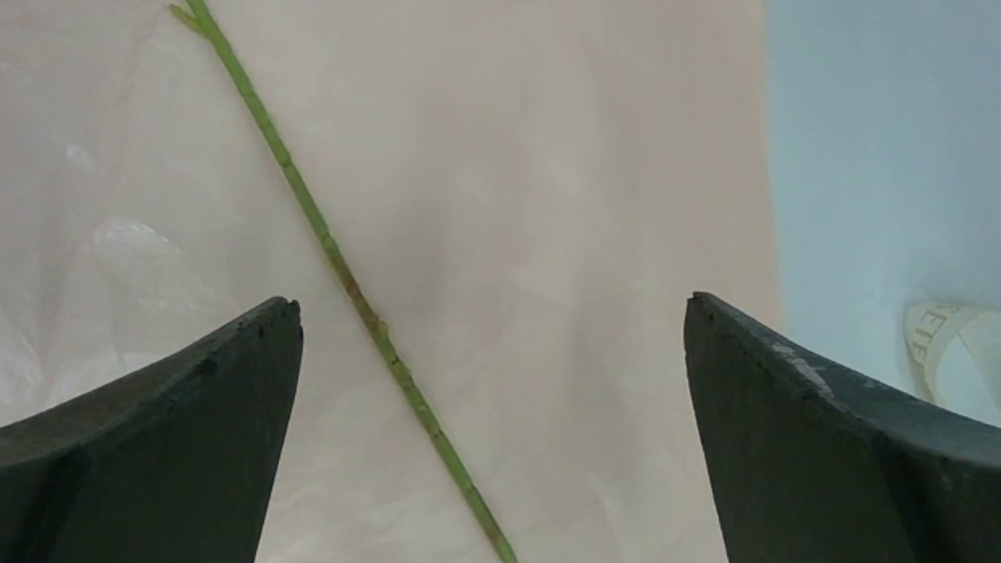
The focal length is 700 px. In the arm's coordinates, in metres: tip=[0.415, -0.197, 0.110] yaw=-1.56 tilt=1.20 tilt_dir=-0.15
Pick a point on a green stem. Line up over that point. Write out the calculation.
Green stem: pixel (195, 20)
Spot straight below the gripper: (386, 355)
Error right in the image ≈ -0.071 m
Error up in the image ≈ 0.108 m
Image right, in the arm's axes = (cos(yaw), sin(yaw)) = (cos(-1.56), sin(-1.56)) = (0.011, -1.000)
Image up, in the arm's axes = (-sin(yaw), cos(yaw)) = (1.000, 0.011)
Move = error right × image right + error up × image up = -0.071 × (0.011, -1.000) + 0.108 × (1.000, 0.011) = (0.107, 0.072) m
New position = tip + move = (0.415, -0.197) + (0.107, 0.072) = (0.522, -0.125) m
Length of the move = √(0.107² + 0.072²) = 0.129 m
Already lined up (within 0.02 m)? 0.129 ≥ 0.02, so no
